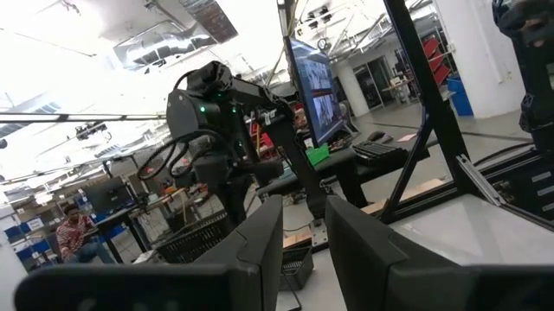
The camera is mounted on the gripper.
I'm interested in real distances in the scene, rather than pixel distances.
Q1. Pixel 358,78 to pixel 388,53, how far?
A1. roughly 0.58 metres

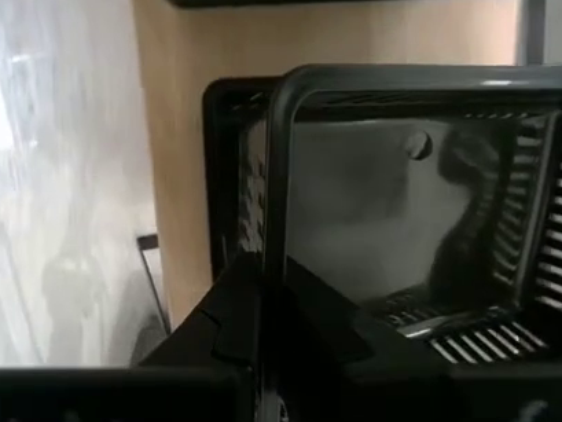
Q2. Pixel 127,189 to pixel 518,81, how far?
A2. roughly 0.28 metres

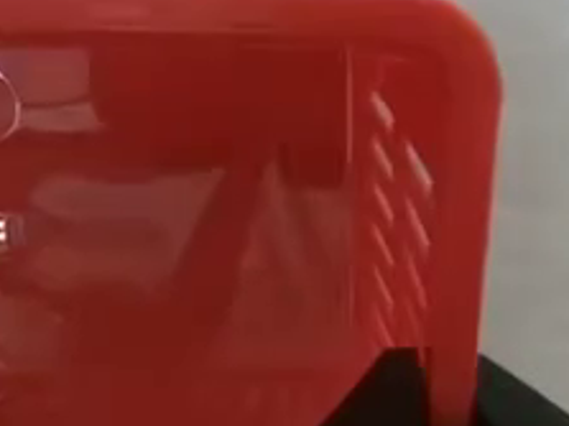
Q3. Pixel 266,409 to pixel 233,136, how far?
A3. roughly 0.06 metres

